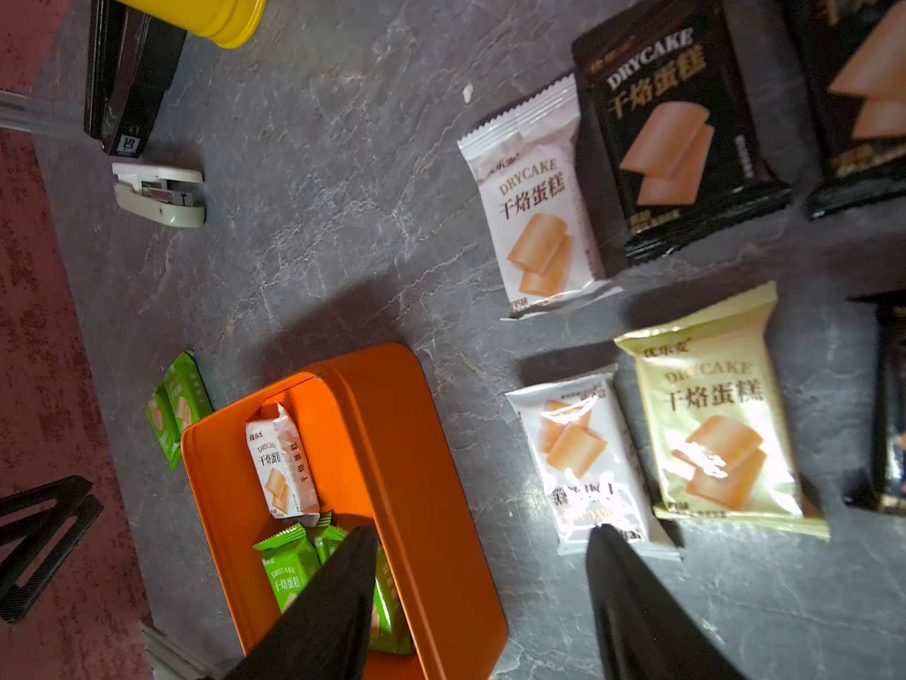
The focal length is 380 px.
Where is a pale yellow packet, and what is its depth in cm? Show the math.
Position in the image: (708, 383)
Endpoints: (695, 313), (739, 520)
Size in pixels = √((739 - 695)² + (520 - 313)²) = 212 px
True size ≈ 7.4 cm
Depth = focal length · true size / size in pixels = 380 · 7.4 / 212 = 13.3 cm
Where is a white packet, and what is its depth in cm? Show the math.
Position in the image: (568, 412)
Endpoints: (543, 492), (637, 460)
Size in pixels = √((637 - 543)² + (492 - 460)²) = 99 px
True size ≈ 4.5 cm
Depth = focal length · true size / size in pixels = 380 · 4.5 / 99 = 17.3 cm
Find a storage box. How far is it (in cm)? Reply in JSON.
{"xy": [360, 407], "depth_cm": 18.4}
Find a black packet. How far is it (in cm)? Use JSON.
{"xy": [659, 55], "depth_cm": 13.1}
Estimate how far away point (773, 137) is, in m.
0.131
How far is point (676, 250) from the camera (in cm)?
14.8
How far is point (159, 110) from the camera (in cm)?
33.8
